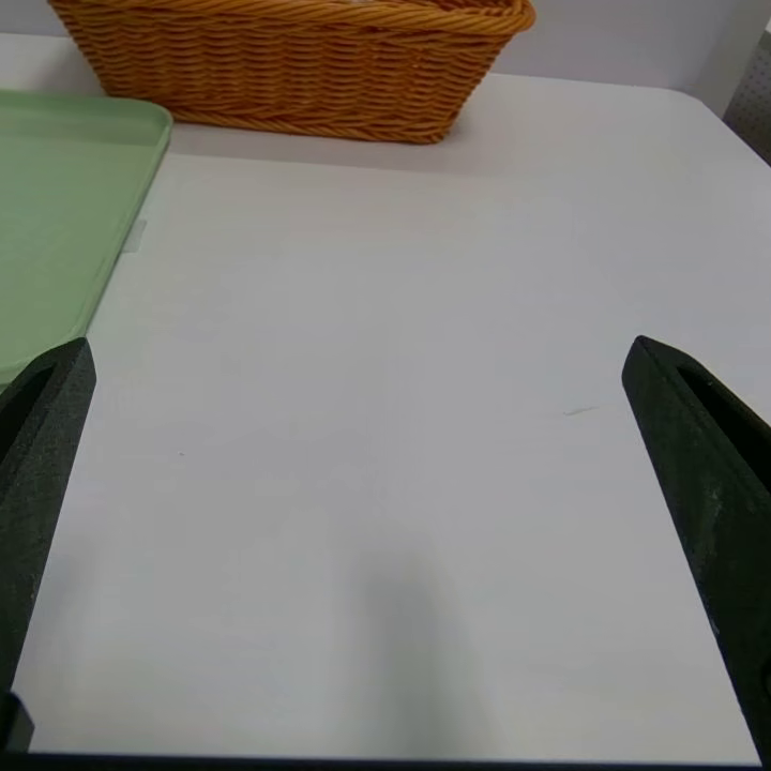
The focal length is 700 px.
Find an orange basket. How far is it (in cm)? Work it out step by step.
Location: (327, 67)
Opposite edges: (95, 71), (486, 71)
Apparent span = 486 - 95 = 391 px
True span: about 23.8 cm
Distance = focal length * true span / apparent span = 700 * 23.8 / 391 = 42.6 cm
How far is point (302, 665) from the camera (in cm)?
19.1
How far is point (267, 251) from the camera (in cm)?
34.5
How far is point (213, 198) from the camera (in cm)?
38.1
